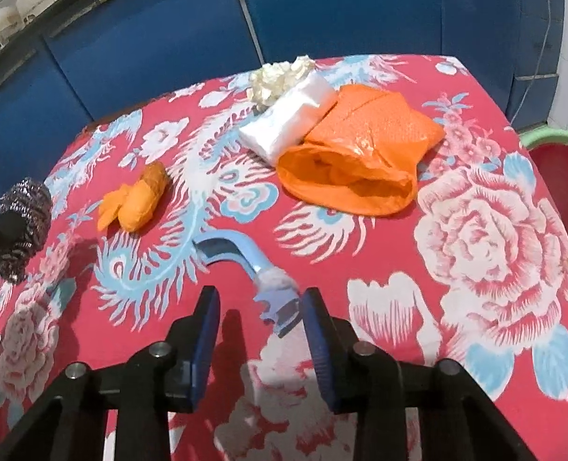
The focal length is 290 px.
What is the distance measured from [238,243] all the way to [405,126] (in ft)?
0.400

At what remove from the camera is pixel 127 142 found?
0.963 ft

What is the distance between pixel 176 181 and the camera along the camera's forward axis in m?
0.220

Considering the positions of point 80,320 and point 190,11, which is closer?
point 80,320

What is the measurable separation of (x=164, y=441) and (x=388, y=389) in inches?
2.17

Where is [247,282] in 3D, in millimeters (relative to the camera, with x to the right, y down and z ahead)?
(-19, 28, 152)

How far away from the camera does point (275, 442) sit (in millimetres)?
101

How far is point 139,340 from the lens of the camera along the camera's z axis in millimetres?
144

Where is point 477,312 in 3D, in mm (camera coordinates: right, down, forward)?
(92, 39, 111)

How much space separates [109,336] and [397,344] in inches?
6.45

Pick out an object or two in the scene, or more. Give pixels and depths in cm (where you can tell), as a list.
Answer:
- light-blue plastic razor (262, 281): 12.6 cm
- orange plastic bag (356, 153)

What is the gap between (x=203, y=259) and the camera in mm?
167

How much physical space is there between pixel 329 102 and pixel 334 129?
27mm

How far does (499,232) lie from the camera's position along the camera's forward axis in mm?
130

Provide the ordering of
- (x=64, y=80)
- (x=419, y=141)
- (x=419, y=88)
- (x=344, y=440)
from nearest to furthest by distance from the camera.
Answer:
(x=344, y=440) < (x=419, y=141) < (x=419, y=88) < (x=64, y=80)

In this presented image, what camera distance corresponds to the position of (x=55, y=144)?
488mm

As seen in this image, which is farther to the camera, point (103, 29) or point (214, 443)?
point (103, 29)

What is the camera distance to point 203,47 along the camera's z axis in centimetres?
45.6
